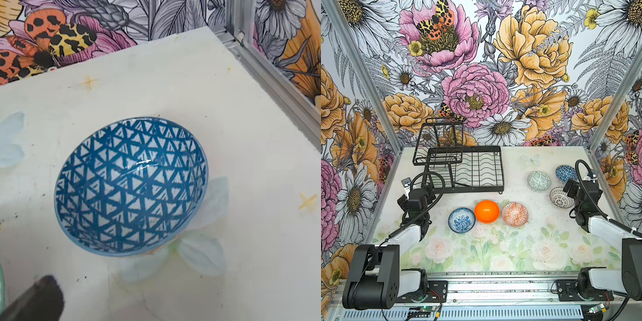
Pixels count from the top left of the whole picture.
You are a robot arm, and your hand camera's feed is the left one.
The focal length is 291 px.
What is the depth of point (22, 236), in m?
0.26
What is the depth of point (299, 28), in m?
0.40
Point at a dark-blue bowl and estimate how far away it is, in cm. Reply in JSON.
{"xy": [130, 186], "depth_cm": 27.2}
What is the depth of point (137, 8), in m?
0.45
